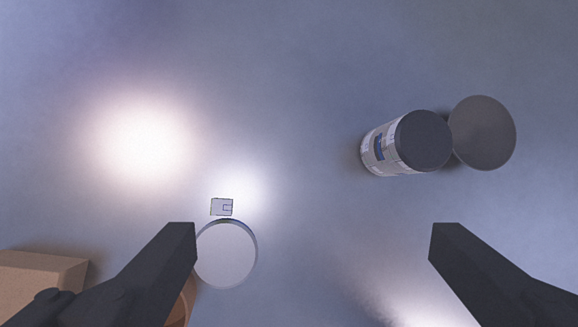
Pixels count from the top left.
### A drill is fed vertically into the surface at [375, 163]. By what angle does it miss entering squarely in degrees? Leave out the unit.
90

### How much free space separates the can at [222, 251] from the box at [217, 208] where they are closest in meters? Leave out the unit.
0.006

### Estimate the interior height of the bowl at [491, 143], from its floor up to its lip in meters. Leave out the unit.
0.037

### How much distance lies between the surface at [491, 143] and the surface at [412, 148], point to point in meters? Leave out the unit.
0.213

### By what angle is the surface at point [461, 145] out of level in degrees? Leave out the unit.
0

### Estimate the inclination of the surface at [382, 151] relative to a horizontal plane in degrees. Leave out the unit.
90

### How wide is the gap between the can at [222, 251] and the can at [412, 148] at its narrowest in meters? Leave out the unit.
0.188

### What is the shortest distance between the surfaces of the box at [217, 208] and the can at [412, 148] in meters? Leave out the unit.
0.193

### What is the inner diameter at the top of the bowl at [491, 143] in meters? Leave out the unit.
0.109

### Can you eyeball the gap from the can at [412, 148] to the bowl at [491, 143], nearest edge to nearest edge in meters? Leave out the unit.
0.045

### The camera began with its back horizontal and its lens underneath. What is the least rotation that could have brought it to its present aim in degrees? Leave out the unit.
10

